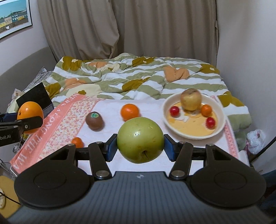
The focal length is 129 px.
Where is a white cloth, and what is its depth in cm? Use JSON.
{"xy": [151, 107], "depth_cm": 43.8}
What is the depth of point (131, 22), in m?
1.190
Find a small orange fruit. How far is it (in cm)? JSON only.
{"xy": [206, 110], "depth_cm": 35.7}
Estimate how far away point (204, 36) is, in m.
1.161
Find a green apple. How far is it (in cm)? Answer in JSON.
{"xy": [140, 140], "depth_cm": 11.3}
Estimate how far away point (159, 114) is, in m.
0.407
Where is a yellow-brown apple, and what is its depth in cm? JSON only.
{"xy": [191, 99], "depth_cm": 36.0}
